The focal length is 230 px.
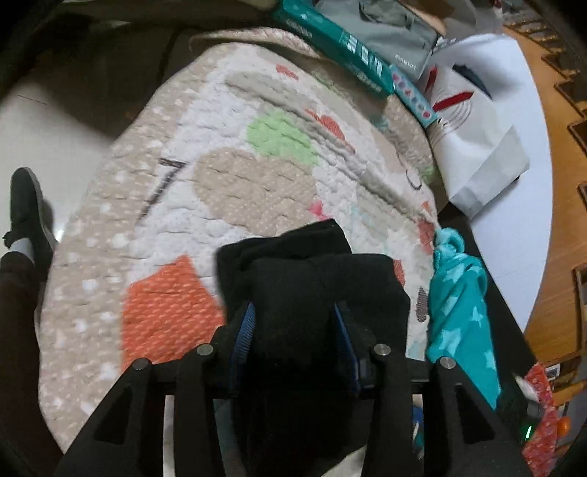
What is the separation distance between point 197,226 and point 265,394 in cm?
11.9

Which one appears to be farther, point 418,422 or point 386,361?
point 418,422

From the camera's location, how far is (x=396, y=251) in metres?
0.35

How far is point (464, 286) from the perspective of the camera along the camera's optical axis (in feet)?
1.07

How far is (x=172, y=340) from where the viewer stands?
0.12 metres

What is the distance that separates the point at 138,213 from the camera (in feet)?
0.44

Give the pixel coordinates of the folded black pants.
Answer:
(312, 286)

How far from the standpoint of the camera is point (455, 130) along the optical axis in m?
0.46

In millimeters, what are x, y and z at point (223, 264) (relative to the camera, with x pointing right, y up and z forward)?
(-48, -11, 151)

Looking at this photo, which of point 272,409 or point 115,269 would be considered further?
point 115,269

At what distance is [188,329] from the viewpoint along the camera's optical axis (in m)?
0.13

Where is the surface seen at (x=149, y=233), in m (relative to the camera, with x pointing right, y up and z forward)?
(-0.099, 0.010, 0.134)

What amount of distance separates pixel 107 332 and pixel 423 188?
661mm

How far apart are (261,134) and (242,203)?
0.09m

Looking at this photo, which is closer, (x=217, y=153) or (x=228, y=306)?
(x=228, y=306)

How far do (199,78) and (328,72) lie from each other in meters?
0.31

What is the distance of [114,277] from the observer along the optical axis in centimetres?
11.5

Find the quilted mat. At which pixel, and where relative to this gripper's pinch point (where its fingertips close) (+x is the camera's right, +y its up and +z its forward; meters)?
(228, 184), offset (-0.053, 0.087, 0.045)

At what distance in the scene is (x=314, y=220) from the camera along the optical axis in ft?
0.75
